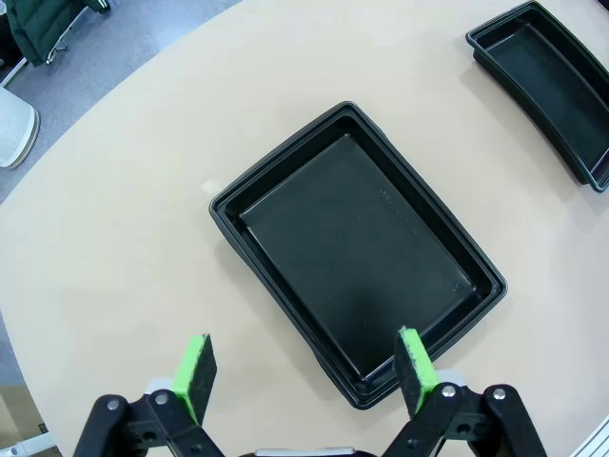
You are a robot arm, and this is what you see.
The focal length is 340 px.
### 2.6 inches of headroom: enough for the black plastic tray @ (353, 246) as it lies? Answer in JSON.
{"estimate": true}

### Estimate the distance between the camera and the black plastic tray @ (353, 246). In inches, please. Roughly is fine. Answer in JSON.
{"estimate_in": 10}

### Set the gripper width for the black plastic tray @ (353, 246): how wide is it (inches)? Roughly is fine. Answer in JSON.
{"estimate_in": 5}

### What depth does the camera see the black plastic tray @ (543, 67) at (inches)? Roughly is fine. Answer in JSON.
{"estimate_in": 11}

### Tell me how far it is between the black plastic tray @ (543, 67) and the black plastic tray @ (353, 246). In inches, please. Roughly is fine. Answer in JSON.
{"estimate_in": 11}

